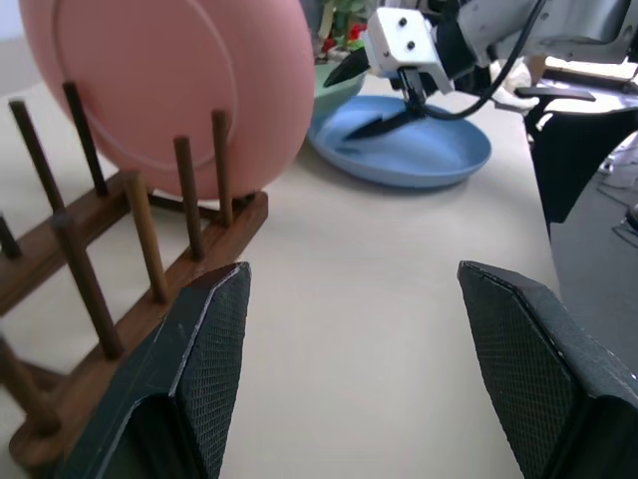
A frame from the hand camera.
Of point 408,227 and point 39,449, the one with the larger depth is point 408,227.
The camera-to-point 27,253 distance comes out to 234 mm.
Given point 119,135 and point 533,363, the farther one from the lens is point 119,135.
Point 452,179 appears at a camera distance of 358 mm.
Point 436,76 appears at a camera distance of 338 mm.
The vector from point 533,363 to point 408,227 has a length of 258 mm.
